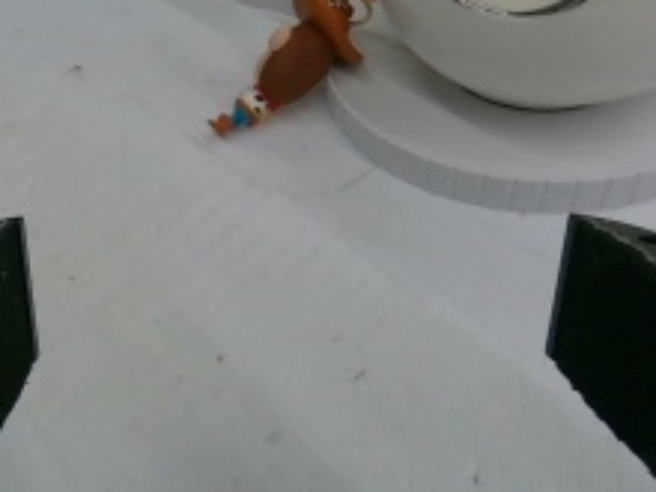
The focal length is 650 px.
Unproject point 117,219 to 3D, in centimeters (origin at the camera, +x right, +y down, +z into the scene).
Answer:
(-8.4, -1.1, 24.9)

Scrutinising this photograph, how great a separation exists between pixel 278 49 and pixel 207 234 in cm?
8.2

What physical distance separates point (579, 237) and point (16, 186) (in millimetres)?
237

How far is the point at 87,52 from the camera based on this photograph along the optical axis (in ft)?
1.076

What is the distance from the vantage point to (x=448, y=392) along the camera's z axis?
0.654ft

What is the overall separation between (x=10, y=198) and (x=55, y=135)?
0.041 metres

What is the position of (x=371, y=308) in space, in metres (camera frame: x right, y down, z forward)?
(0.013, 0.020, 0.219)

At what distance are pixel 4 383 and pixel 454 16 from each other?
17.9 cm

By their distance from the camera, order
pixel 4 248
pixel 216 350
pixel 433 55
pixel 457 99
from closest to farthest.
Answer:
pixel 4 248
pixel 216 350
pixel 433 55
pixel 457 99

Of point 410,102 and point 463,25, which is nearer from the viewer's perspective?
point 463,25

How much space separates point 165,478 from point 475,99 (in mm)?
180

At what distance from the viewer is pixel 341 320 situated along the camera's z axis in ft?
0.709

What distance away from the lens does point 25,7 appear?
365 mm

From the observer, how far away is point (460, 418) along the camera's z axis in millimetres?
194

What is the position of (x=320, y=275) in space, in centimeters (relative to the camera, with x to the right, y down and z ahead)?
(-0.3, 1.0, 22.8)

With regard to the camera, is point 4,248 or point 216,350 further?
point 216,350

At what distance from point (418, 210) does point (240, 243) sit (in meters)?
0.067

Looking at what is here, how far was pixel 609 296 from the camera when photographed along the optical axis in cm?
9.5

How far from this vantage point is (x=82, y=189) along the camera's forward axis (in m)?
0.261

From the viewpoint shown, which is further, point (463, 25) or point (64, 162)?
point (64, 162)

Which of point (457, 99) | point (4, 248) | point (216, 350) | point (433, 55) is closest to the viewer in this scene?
point (4, 248)

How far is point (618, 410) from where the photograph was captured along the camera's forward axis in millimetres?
95

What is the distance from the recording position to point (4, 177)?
26.8cm
